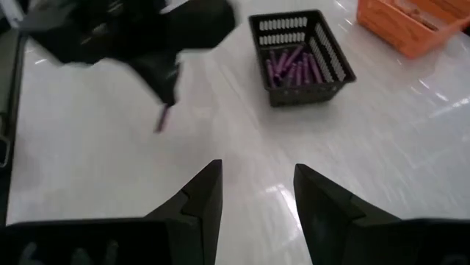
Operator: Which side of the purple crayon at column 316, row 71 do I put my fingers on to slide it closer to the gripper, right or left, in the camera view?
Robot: Right
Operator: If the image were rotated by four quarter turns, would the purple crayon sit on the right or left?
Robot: Right
